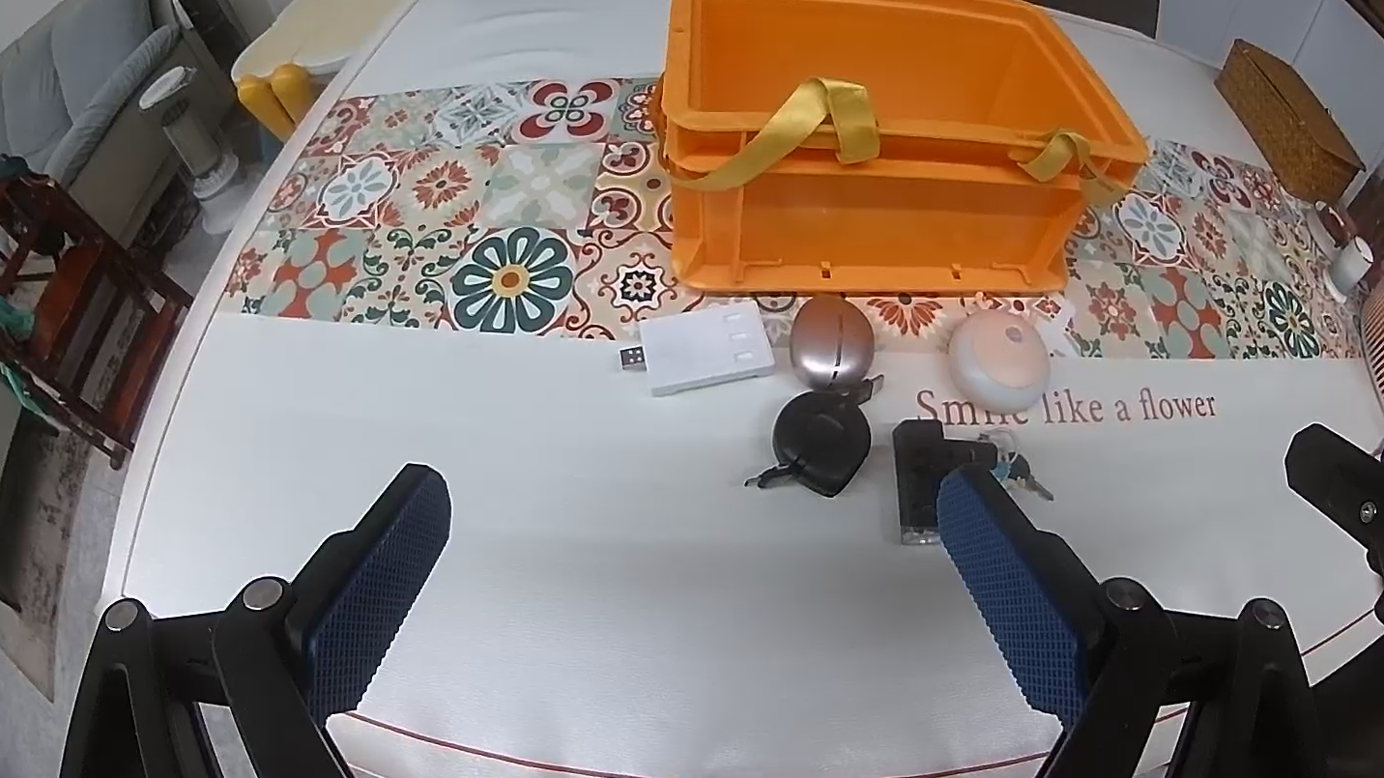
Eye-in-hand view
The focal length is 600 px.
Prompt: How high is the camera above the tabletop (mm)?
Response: 326 mm

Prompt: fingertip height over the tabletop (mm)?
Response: 199 mm

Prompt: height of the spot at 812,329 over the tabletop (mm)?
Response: 28 mm

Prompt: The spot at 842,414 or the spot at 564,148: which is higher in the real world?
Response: The spot at 842,414

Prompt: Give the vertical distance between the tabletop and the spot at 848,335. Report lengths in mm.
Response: 28 mm

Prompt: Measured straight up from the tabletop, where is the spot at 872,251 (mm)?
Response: 32 mm

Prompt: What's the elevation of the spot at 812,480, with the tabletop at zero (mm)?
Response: 18 mm

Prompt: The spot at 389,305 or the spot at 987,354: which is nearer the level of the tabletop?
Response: The spot at 389,305

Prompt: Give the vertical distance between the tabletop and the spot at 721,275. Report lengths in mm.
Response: 17 mm

